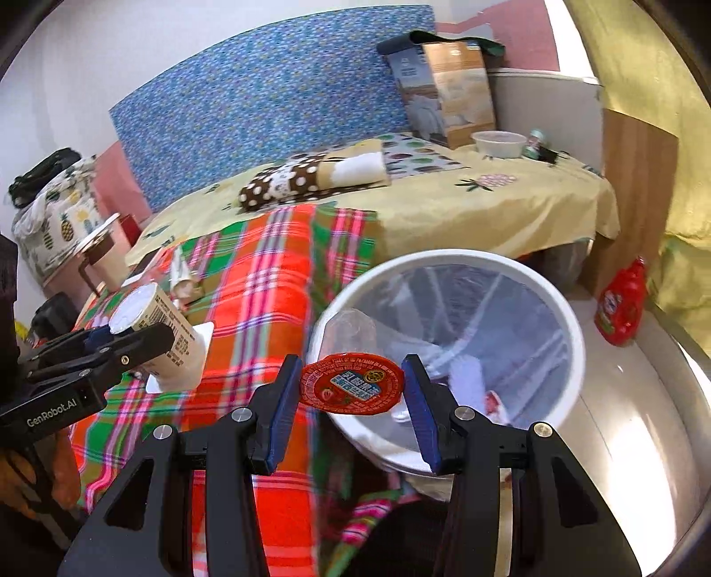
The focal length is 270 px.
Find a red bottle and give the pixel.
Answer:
(622, 306)

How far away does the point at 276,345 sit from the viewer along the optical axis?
0.804 ft

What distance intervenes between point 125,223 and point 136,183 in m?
0.287

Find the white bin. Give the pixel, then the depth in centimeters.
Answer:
(445, 258), 29.9 centimeters

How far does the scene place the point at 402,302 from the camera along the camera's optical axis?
322 mm

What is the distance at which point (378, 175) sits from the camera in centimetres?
71.9

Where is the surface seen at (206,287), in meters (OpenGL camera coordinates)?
(-0.204, 0.010, -0.356)

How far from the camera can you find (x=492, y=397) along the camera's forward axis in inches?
10.25

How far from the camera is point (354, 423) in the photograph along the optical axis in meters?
0.173

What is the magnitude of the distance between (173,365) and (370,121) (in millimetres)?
1491

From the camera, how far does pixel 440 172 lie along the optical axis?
75.1cm

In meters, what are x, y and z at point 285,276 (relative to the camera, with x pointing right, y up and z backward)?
(-0.077, 0.023, -0.327)

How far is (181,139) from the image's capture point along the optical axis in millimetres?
1132

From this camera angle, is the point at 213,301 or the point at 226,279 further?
the point at 226,279

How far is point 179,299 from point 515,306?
420 mm

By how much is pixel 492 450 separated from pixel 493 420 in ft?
0.764

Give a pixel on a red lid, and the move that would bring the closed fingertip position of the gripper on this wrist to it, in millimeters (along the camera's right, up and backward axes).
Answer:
(351,385), offset (0, -1, 20)

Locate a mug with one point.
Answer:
(107, 258)

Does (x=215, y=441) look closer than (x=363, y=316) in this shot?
Yes

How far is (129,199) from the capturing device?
4.031ft

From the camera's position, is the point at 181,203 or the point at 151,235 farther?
the point at 181,203
